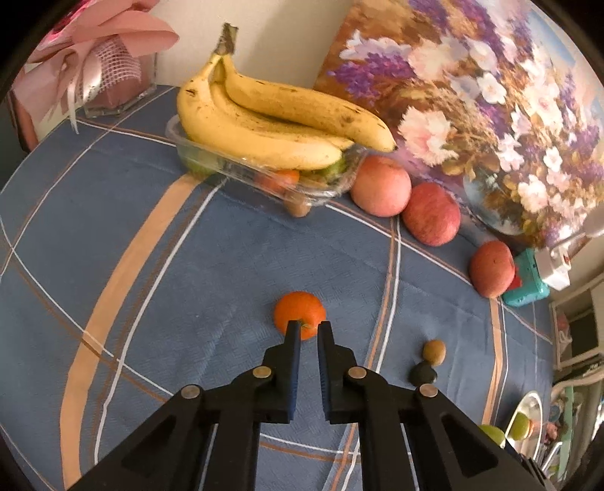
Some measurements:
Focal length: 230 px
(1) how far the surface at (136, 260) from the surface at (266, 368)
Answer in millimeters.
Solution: 162 millimeters
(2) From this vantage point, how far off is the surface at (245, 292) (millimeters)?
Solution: 178 millimeters
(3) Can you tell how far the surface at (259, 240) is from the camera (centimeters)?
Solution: 20.2 centimeters
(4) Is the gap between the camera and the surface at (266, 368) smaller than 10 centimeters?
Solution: Yes
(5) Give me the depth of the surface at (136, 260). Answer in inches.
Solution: 6.3 inches
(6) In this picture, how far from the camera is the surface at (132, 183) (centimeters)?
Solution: 18.5 centimeters
